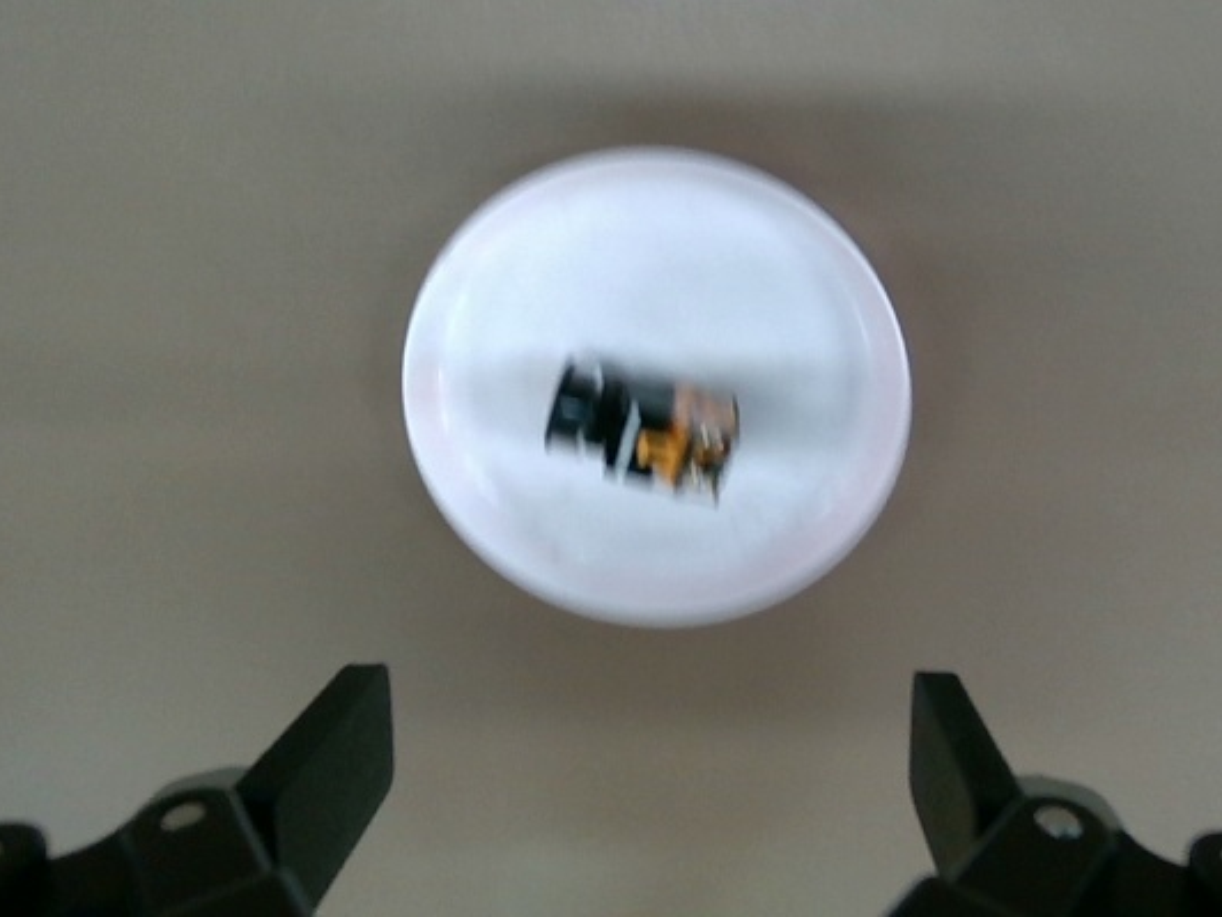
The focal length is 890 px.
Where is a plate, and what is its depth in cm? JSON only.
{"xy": [678, 267], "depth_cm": 32.4}
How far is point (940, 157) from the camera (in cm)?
31.3
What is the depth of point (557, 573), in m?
0.363
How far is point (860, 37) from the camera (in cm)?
29.9
